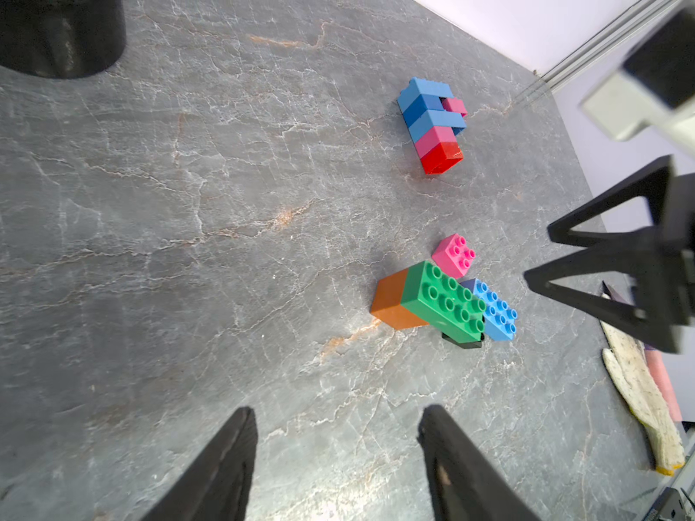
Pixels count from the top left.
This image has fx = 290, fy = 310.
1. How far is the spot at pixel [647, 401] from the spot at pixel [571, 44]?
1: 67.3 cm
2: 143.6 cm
1
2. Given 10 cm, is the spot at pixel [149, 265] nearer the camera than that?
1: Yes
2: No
2
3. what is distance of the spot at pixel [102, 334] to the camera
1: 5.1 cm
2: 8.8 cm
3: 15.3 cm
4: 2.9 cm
3
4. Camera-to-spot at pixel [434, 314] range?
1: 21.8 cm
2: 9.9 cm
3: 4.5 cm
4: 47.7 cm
1
